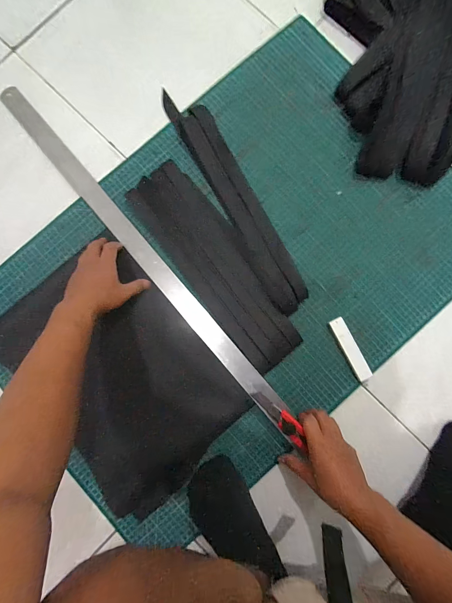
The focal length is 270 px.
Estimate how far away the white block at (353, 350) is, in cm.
48.3
